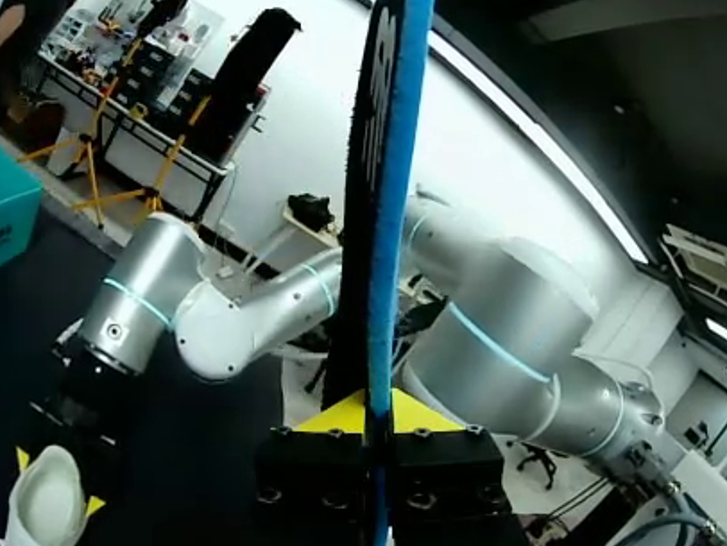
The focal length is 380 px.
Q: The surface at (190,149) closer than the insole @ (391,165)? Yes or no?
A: No
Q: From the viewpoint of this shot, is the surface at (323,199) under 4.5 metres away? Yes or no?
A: Yes
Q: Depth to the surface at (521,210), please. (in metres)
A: 3.462
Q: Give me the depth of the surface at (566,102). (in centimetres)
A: 278.7
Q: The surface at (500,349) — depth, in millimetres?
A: 290
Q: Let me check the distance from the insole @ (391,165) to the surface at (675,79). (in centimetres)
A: 326.7
